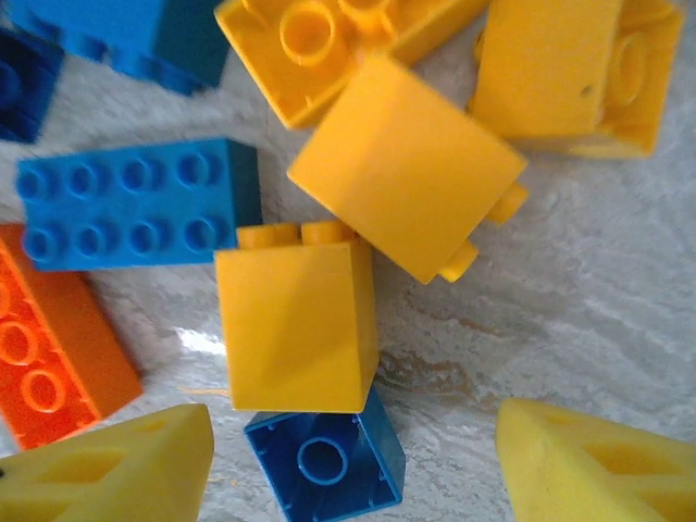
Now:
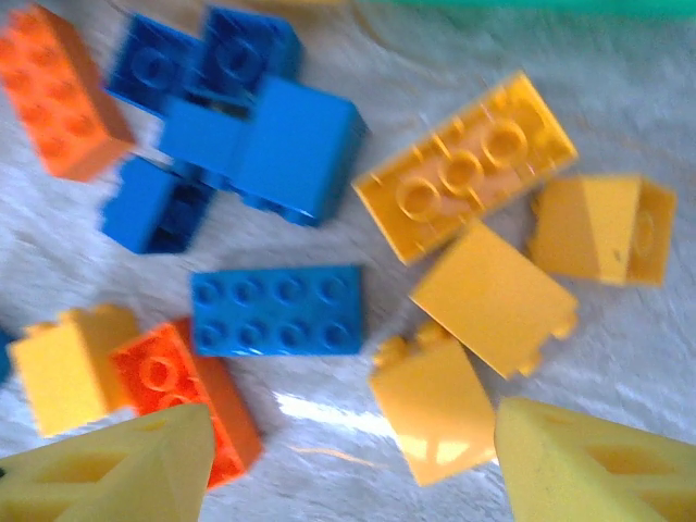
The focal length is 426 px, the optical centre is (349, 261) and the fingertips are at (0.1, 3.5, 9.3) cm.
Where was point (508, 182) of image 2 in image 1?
[435, 2]
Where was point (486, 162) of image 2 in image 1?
out of view
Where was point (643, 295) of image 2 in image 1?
[626, 172]
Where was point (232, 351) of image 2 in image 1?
[75, 263]
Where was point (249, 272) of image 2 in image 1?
[89, 153]
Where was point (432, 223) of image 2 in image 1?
[327, 68]
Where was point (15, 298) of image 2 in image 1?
out of view
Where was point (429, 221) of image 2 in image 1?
[322, 65]
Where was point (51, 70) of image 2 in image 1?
out of view
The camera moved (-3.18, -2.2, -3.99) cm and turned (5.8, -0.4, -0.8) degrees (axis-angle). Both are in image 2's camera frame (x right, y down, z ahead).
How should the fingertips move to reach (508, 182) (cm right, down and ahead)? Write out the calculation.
Match in image 1: (435, 2)
Lens distortion: small
Corrected for the turn = (435, 2) rotated by (-5.8, 0.4, 0.8) degrees = (437, 59)
Parallax in y = 59 − 182 = -123 px
Pixels from centre = 59 − 261 = -202 px
Depth = (focal length × move down − pixels from centre × move ahead) ÷ parallax = (426 × (-2.2) − (-202) × (-3.99)) ÷ (-123) = (-937.2 − 805.98) ÷ (-123) = -1743.18 ÷ (-123) = 14.2 cm
Right of the camera = (x − centre x) × depth ÷ focal length = (508 − 349) × 14.2 ÷ 426 = 5.3 cm
Down from the camera = (y − centre y) × depth ÷ focal length = (182 − 261) × 14.2 ÷ 426 = -2.6 cm
Offset = (right, down, depth) − fingertips = (5.3, -2.6, 14.2) − (0.1, 3.5, 9.3) = (5.2, -6.1, 4.9) cm
Would the fingertips close on that exact spot? no
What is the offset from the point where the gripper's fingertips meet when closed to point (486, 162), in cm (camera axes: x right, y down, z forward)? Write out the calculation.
Match in image 1: out of view, so can't triangulate
Estimated depth ≈ 14.0 cm
Right of the camera = (x − centre x) × depth ÷ focal length = (486 − 349) × 14.0 ÷ 426 = 4.5 cm
Down from the camera = (y − centre y) × depth ÷ focal length = (162 − 261) × 14.0 ÷ 426 = -3.3 cm
Offset = (right, down, depth) − fingertips = (4.5, -3.3, 14.0) − (0.1, 3.5, 9.3) = (4.4, -6.8, 4.7) cm
Would the fingertips close on that exact spot? no
